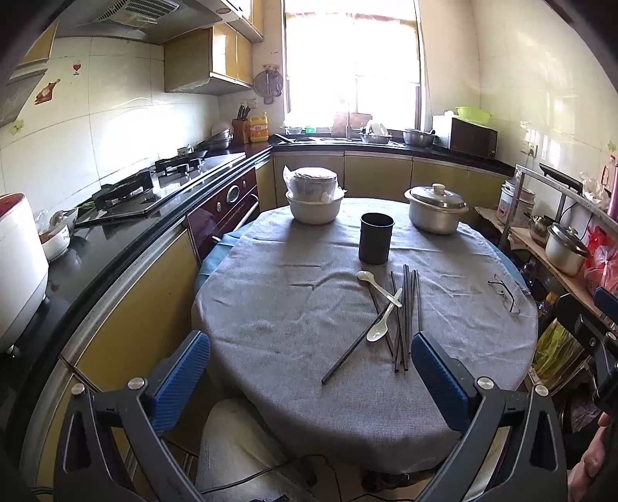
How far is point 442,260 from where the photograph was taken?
55.4 centimetres

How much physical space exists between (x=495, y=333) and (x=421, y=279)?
0.214 metres

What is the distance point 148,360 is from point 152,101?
49.84 inches

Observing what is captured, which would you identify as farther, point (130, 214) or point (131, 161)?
point (131, 161)

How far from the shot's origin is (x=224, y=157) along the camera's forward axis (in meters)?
0.944

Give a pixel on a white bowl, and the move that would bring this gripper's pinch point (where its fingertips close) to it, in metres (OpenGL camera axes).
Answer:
[313, 208], offset (0.015, 0.200, -0.548)

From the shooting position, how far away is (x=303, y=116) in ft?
5.539

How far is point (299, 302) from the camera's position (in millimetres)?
454

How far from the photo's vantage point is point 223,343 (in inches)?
14.63

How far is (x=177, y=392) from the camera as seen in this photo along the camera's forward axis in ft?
0.243

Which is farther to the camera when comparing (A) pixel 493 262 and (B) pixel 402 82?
(B) pixel 402 82

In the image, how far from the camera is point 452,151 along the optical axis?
1325 millimetres

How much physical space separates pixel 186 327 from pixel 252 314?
0.227 m

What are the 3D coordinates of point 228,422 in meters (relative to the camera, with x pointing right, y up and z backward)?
(-0.120, -0.238, -0.286)

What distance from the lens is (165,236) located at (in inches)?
17.51

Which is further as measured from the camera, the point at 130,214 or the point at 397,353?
the point at 130,214

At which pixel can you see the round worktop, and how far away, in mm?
(270, 309), 441 mm

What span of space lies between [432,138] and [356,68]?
0.840m

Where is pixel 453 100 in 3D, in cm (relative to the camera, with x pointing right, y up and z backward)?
(121.2, 138.0, -134.4)

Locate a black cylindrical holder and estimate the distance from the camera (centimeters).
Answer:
(376,238), 51.0 centimeters

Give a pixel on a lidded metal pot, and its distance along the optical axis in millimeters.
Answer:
(435, 210), 620 millimeters
